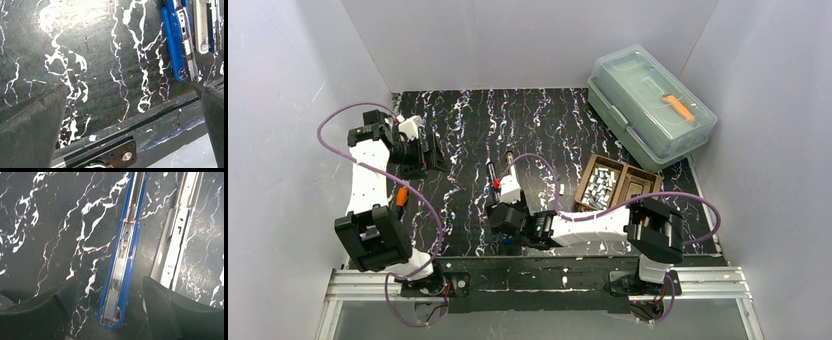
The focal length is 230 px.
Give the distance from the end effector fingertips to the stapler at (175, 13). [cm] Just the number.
20.8

